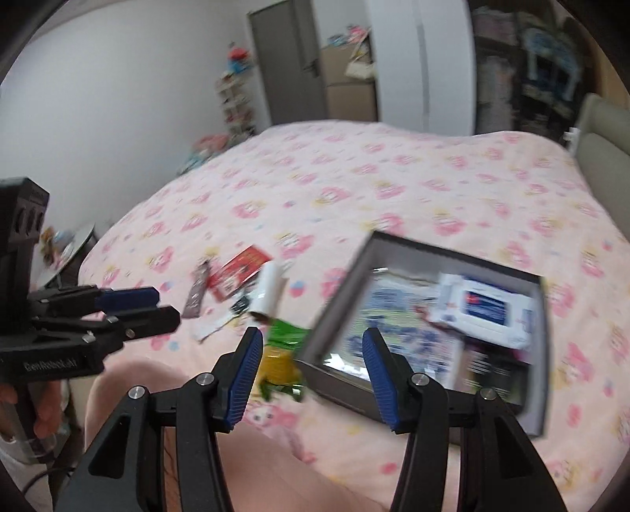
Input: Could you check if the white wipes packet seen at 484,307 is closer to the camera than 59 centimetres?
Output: Yes
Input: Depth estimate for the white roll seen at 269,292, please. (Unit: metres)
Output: 0.399
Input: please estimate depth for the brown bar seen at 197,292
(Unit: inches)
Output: 17.5
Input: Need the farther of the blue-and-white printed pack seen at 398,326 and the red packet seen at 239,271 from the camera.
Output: red packet
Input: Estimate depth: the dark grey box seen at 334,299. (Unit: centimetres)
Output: 29.1
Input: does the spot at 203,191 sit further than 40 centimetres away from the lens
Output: Yes
